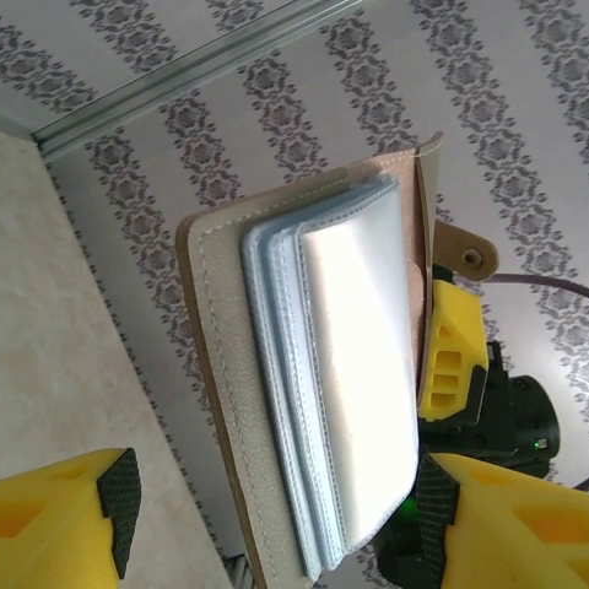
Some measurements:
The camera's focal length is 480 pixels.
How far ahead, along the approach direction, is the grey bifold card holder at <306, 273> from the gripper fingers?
0.028m
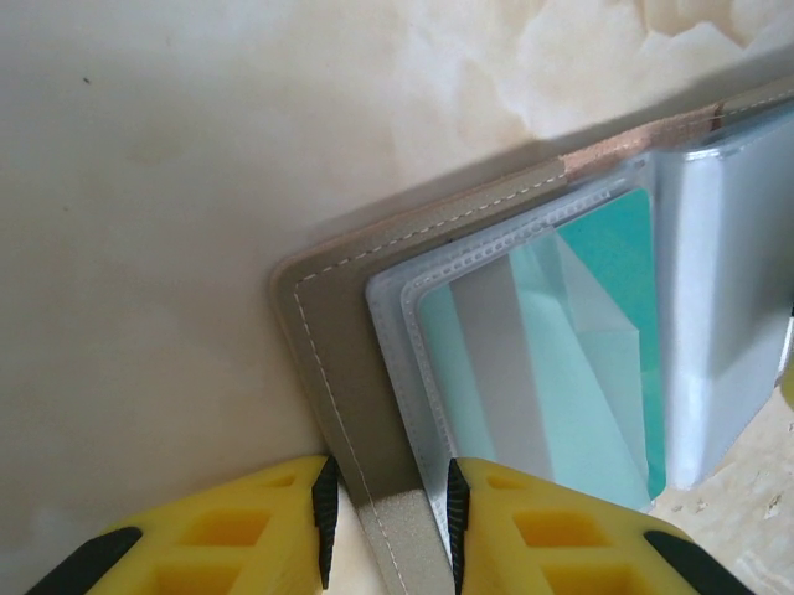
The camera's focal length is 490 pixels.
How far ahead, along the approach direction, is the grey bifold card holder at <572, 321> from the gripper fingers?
0.017m
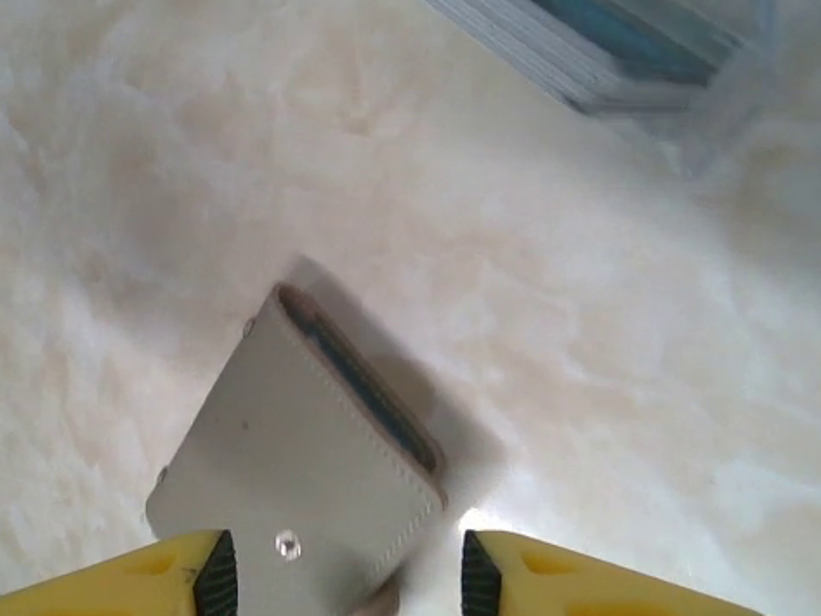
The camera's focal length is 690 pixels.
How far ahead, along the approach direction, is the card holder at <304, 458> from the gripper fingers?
0.085m
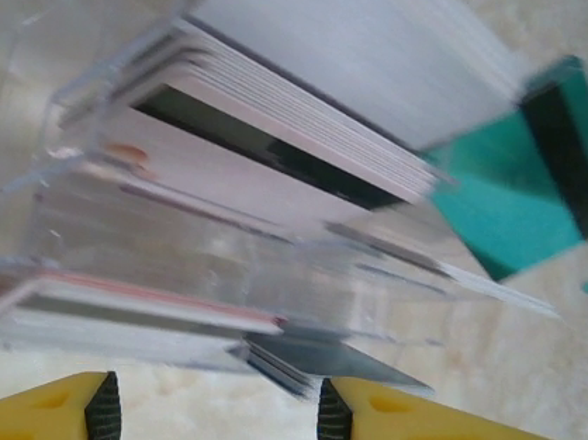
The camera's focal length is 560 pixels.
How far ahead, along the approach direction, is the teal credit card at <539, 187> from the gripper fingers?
0.098m
